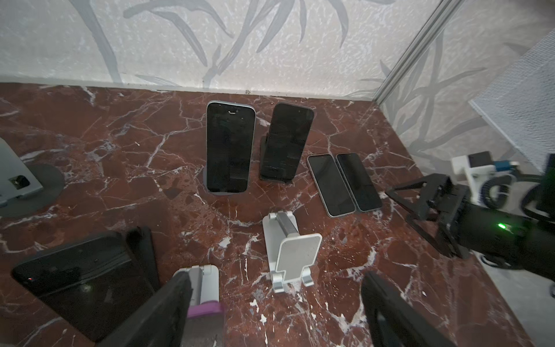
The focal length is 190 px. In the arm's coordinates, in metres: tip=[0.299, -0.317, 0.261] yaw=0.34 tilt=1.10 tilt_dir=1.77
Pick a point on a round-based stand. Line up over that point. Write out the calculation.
Round-based stand: pixel (55, 187)
Going straight down, the gripper lands at: (231, 308)
Gap right in the picture ≈ -0.300 m
Gap up in the picture ≈ 0.155 m
Picture right, in the arm's axes = (cos(yaw), sin(yaw)) = (cos(0.34), sin(0.34)) = (0.943, 0.333)
Picture up, in the arm's axes = (-sin(yaw), cos(yaw)) = (-0.333, 0.943)
Move = gap right × picture right + gap up × picture up = -0.300 × (0.943, 0.333) + 0.155 × (-0.333, 0.943) = (-0.335, 0.046) m
Target = tip + move = (0.299, -0.317) + (-0.335, 0.046) = (-0.036, -0.271) m
Distance to move = √((-0.335)² + 0.046²) = 0.338 m
Already lined up (within 0.02 m)? 0.338 ≥ 0.02, so no
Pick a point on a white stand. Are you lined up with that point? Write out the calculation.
White stand: pixel (291, 249)
Going straight down, the gripper lands at: (231, 308)
Gap right in the picture ≈ 0.071 m
Gap up in the picture ≈ 0.063 m
Picture right, in the arm's axes = (cos(yaw), sin(yaw)) = (cos(0.34), sin(0.34)) = (0.943, 0.333)
Picture up, in the arm's axes = (-sin(yaw), cos(yaw)) = (-0.333, 0.943)
Move = gap right × picture right + gap up × picture up = 0.071 × (0.943, 0.333) + 0.063 × (-0.333, 0.943) = (0.046, 0.083) m
Target = tip + move = (0.299, -0.317) + (0.046, 0.083) = (0.345, -0.234) m
Distance to move = √(0.046² + 0.083²) = 0.095 m
Lined up (within 0.02 m)? 0.095 ≥ 0.02, so no
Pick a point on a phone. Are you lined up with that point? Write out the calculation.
Phone: pixel (328, 180)
Going straight down, the gripper lands at: (231, 308)
Gap right in the picture ≈ 0.191 m
Gap up in the picture ≈ 0.232 m
Picture right, in the arm's axes = (cos(yaw), sin(yaw)) = (cos(0.34), sin(0.34)) = (0.943, 0.333)
Picture up, in the arm's axes = (-sin(yaw), cos(yaw)) = (-0.333, 0.943)
Move = gap right × picture right + gap up × picture up = 0.191 × (0.943, 0.333) + 0.232 × (-0.333, 0.943) = (0.103, 0.282) m
Target = tip + move = (0.299, -0.317) + (0.103, 0.282) = (0.402, -0.035) m
Distance to move = √(0.103² + 0.282²) = 0.300 m
Lined up (within 0.02 m)? 0.300 ≥ 0.02, so no
